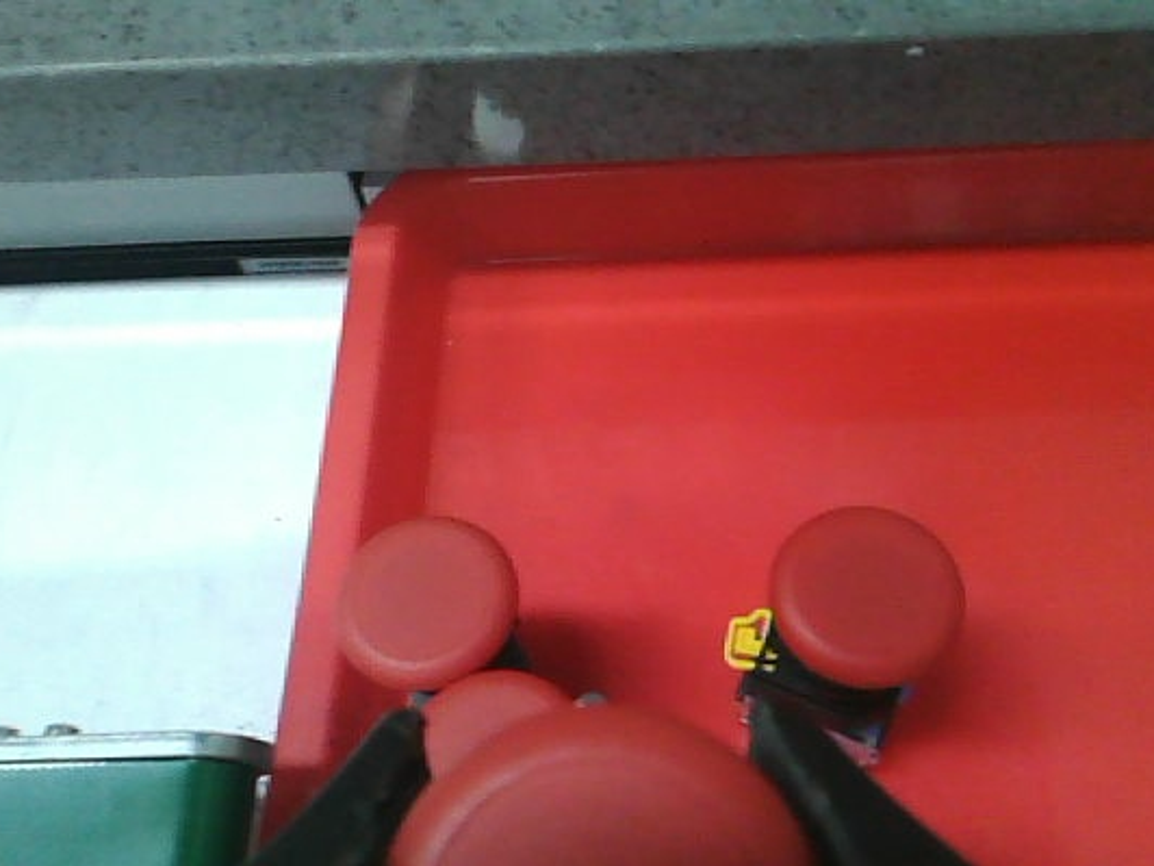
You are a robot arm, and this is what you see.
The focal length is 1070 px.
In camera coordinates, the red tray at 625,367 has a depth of thirteen inches.
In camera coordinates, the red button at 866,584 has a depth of eight inches.
